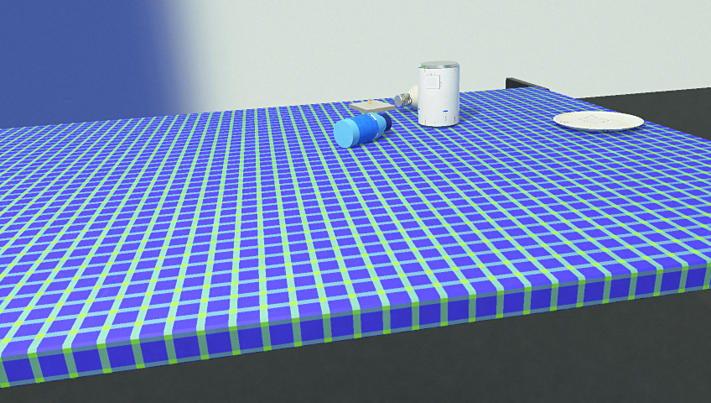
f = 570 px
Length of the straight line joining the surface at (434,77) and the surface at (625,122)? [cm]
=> 33.8 centimeters
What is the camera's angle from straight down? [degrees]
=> 70 deg
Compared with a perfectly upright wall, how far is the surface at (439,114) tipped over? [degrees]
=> 0 deg
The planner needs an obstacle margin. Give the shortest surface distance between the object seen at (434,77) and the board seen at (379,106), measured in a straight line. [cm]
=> 13.4 centimeters
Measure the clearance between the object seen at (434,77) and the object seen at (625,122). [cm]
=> 16.2 centimeters
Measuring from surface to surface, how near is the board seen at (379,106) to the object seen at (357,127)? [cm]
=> 18.1 centimeters
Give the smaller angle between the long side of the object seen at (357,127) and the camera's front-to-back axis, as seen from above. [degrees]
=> 45 deg
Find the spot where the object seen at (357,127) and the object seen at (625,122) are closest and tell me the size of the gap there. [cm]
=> 28.1 centimeters
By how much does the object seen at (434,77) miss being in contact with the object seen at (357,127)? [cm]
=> 7.9 centimeters
